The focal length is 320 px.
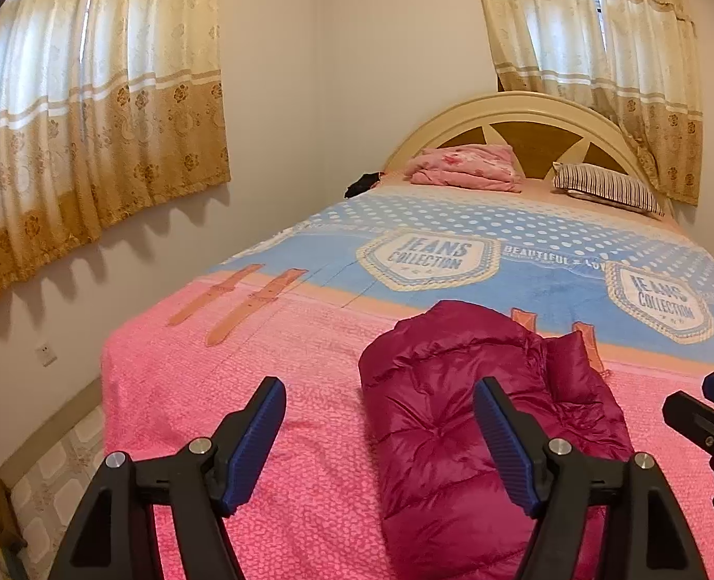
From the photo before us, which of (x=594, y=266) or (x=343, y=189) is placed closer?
(x=594, y=266)

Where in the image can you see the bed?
(275, 460)

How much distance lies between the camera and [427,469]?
213 millimetres

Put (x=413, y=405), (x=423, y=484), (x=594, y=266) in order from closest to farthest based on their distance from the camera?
(x=423, y=484) < (x=413, y=405) < (x=594, y=266)

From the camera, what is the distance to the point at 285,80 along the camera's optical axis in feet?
5.43

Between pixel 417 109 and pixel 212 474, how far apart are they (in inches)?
81.80

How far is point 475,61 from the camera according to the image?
1.43 m

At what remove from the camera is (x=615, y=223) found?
887 millimetres

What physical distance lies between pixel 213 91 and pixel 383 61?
111.1 centimetres

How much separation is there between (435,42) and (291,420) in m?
2.08

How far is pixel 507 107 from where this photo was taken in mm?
1441

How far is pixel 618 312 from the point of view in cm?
43.5

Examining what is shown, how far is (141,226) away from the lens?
115.1cm

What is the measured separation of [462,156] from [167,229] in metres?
1.42

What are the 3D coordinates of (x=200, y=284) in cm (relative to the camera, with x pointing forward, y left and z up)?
(64.6, 34.5, 1.5)

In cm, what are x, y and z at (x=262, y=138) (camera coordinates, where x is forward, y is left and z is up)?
(165.2, 55.4, 87.1)

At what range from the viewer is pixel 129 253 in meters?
1.12

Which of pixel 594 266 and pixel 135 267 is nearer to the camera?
pixel 594 266
